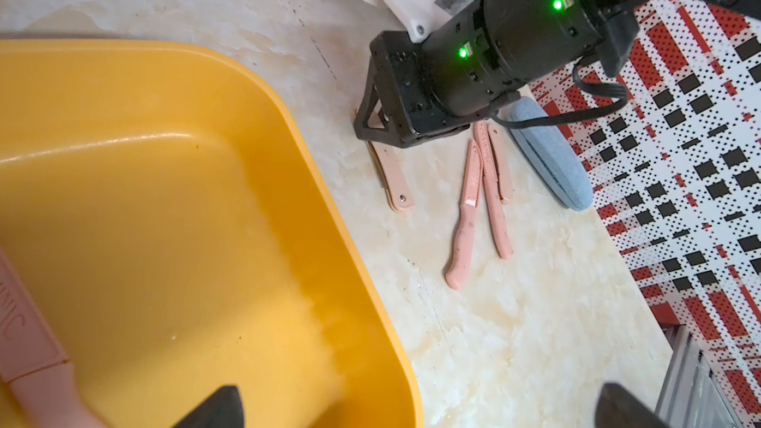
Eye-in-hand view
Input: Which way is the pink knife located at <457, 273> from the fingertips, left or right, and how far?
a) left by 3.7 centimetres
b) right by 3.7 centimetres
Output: b
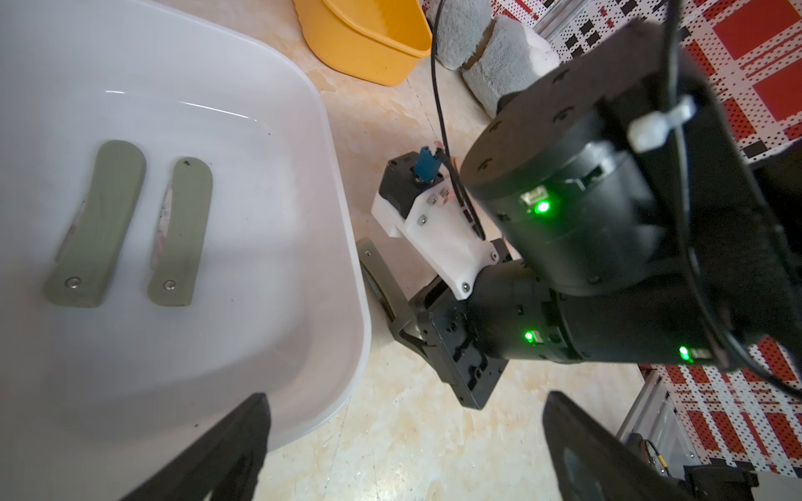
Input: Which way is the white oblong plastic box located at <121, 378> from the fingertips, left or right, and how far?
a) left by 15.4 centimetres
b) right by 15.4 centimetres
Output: a
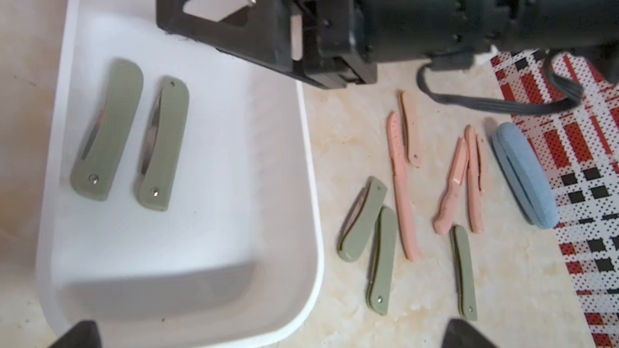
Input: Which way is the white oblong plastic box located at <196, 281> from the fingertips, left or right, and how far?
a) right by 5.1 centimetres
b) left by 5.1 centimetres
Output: b
